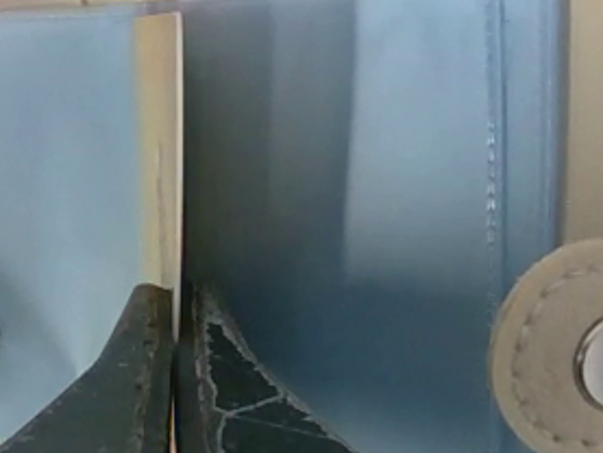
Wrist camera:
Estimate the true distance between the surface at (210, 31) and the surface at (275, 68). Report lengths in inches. About 0.6 in.
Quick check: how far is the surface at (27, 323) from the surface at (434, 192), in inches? About 3.8 in.
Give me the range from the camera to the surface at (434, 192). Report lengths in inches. About 5.2 in.
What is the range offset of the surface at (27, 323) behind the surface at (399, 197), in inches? About 2.1 in.
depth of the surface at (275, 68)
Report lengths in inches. About 5.7 in.
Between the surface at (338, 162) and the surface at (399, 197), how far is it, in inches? About 0.4 in.
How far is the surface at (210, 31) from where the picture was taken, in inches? About 6.0 in.
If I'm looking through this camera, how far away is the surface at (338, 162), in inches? About 5.6 in.
